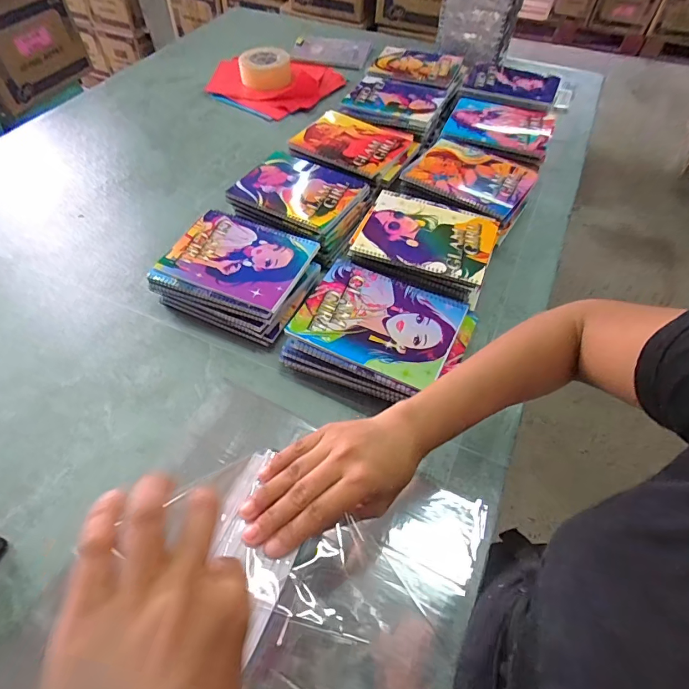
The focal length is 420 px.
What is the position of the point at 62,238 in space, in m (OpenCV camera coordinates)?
(-0.520, -0.196, 0.771)

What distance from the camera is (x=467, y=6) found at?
1.034 m

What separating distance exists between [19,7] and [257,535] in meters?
2.187

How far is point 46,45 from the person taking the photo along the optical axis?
169.9 cm

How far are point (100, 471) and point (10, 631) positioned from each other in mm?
165

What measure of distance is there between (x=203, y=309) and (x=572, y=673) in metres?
0.556

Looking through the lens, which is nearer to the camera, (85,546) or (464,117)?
(85,546)

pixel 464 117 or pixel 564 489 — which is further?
pixel 564 489

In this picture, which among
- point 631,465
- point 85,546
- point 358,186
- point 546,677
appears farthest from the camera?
point 631,465

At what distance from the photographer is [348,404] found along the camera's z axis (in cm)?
57.3

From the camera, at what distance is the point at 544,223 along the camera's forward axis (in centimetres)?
78.9

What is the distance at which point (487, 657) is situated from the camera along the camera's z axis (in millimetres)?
377

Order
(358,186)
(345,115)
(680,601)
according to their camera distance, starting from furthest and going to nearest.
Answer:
(345,115) → (358,186) → (680,601)

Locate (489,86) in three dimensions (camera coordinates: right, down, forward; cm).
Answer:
(33.8, -60.1, 97.5)

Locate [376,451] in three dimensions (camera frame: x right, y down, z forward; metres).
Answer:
(0.024, 0.079, 0.308)

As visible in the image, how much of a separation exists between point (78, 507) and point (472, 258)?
615mm

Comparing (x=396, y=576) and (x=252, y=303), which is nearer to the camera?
(x=396, y=576)

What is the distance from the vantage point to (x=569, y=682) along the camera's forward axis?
229 millimetres

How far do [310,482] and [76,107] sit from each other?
48.99 inches

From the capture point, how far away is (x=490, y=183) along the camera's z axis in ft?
2.421

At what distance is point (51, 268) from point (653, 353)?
0.854m

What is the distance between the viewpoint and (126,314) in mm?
661

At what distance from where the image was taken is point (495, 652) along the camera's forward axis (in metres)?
0.374
